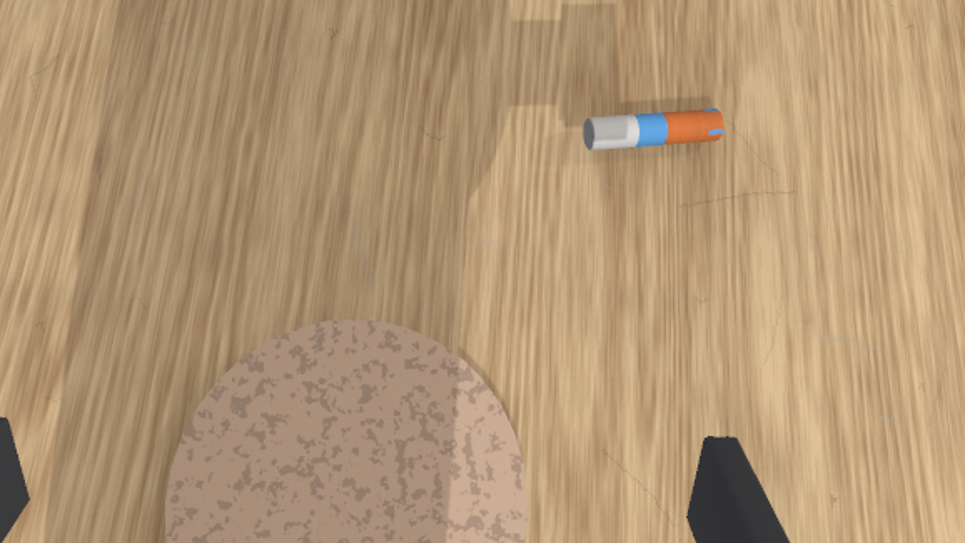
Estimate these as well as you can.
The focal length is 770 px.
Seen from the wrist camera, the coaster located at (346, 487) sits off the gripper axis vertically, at 3 in down.
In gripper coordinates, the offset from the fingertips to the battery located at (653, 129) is 3 in to the right, 0 in up and 6 in forward.
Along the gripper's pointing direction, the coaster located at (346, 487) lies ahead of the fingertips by 3 in.
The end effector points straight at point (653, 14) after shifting 3 in to the right and 1 in up.
